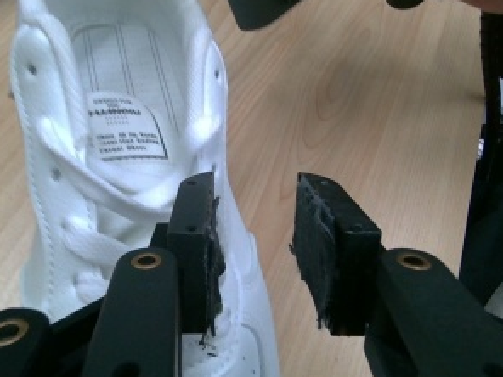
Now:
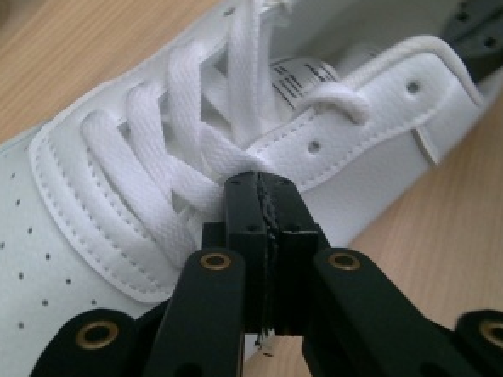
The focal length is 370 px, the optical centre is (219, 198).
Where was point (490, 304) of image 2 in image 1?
hidden
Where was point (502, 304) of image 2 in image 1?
hidden
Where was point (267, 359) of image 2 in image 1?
hidden
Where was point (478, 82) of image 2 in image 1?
moved
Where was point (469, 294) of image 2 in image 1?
hidden
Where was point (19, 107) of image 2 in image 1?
out of view
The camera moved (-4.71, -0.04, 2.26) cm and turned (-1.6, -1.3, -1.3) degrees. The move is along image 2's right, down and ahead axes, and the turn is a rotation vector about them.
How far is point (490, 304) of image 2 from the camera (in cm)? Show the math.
Same point in image 1: hidden, so can't triangulate
Depth by eye ≈ 19.4 cm
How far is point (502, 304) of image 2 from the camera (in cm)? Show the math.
Same point in image 1: hidden, so can't triangulate
Depth by eye ≈ 19.6 cm
